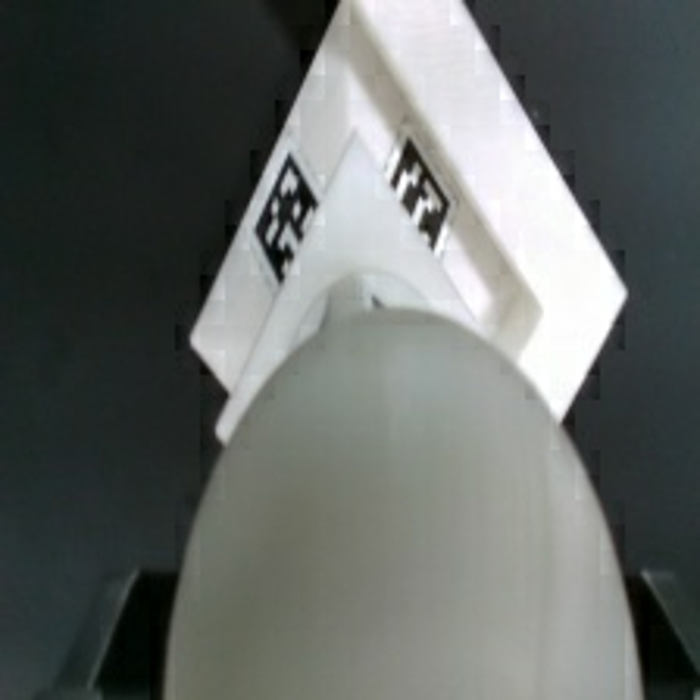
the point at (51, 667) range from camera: 210mm.
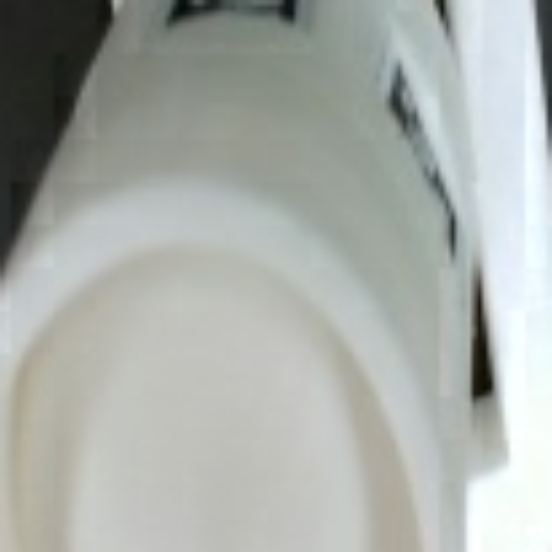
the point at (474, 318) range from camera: 241mm.
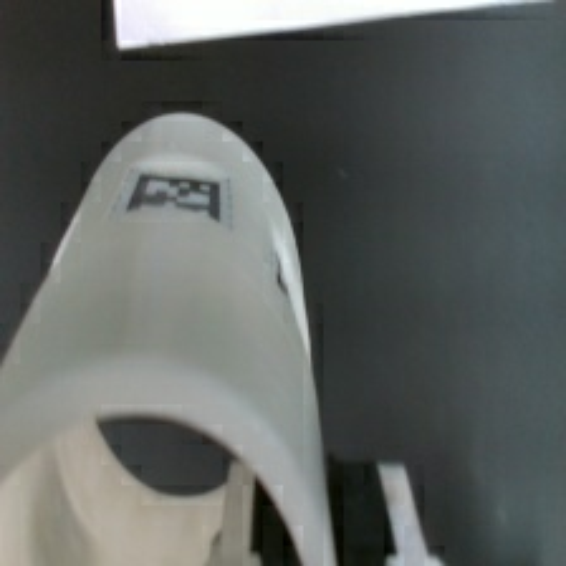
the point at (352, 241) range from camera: 210mm.
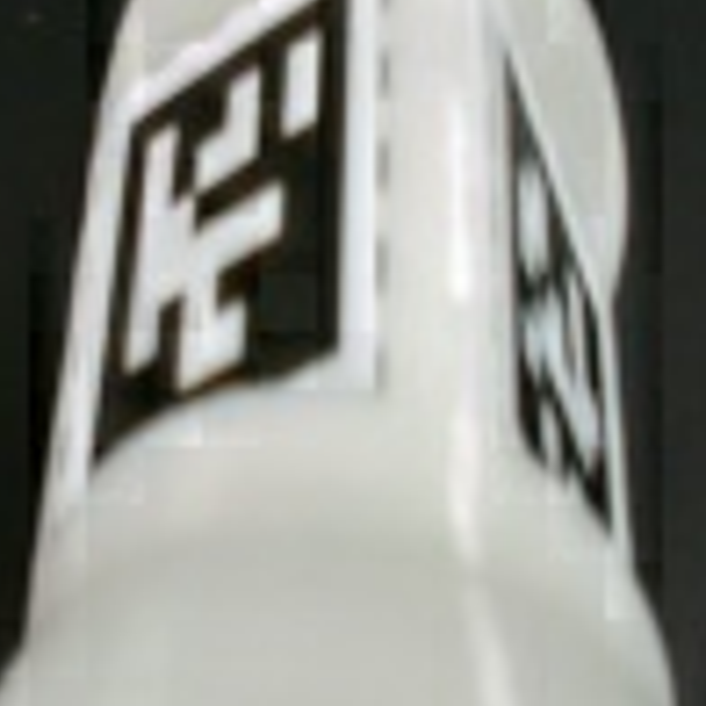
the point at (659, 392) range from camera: 138mm.
